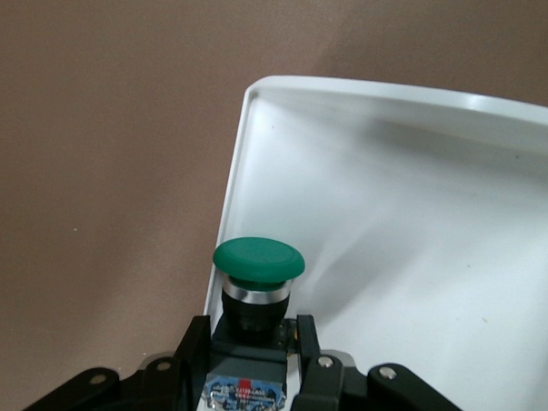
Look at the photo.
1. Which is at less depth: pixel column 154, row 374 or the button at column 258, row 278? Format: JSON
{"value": "pixel column 154, row 374"}
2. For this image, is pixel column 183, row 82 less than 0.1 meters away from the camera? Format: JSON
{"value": false}
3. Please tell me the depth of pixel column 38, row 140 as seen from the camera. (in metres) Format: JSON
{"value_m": 0.25}
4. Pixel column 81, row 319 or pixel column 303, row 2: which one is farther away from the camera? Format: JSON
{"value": "pixel column 81, row 319"}
